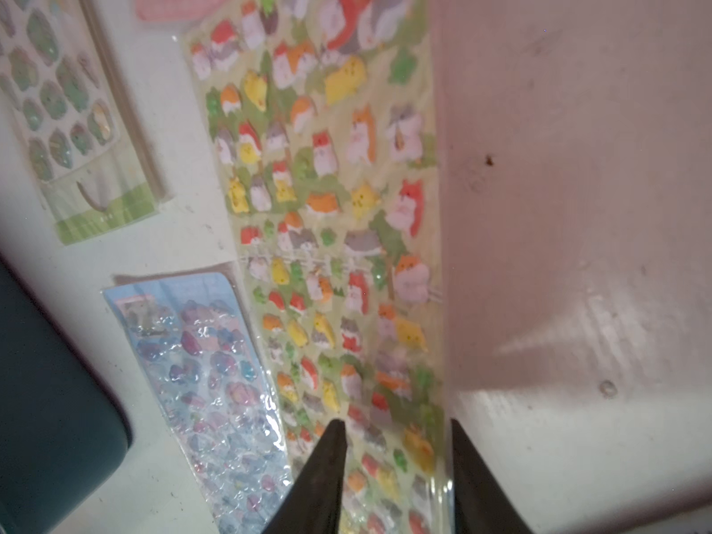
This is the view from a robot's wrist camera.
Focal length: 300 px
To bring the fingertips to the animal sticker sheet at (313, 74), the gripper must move 2.4 centimeters left, 9.6 centimeters up and 4.1 centimeters forward.
